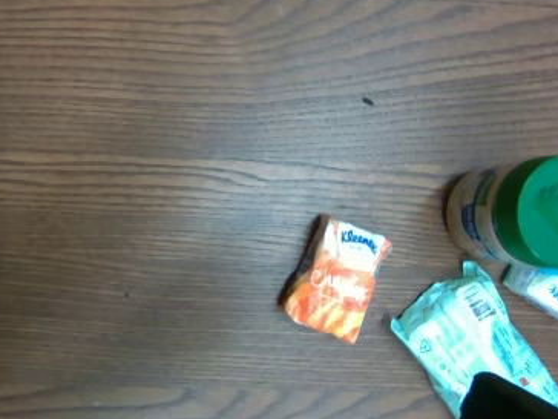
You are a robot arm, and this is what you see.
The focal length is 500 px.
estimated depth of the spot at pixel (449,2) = 379 mm
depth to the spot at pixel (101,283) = 339 mm
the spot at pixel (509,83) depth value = 386 mm
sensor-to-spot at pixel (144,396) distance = 343 mm
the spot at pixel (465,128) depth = 380 mm
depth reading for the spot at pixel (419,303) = 368 mm
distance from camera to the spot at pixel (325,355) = 363 mm
